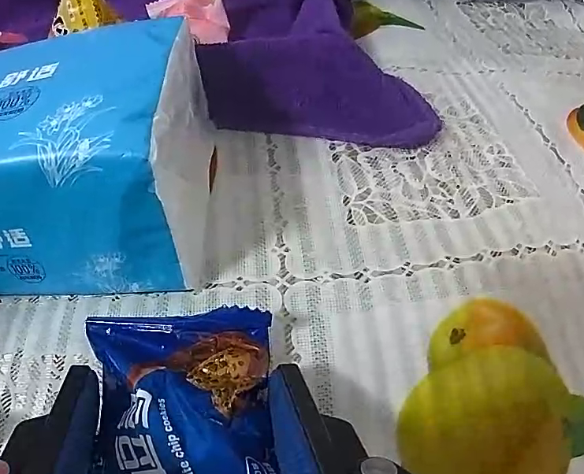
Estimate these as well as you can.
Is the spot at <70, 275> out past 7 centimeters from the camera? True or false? true
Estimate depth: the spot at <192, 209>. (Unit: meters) 0.152 meters
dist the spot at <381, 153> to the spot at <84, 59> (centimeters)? 11.8 centimeters
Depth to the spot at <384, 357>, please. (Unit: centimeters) 13.3 centimeters
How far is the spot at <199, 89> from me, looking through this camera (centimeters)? 18.0 centimeters
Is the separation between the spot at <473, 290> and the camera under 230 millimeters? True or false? true
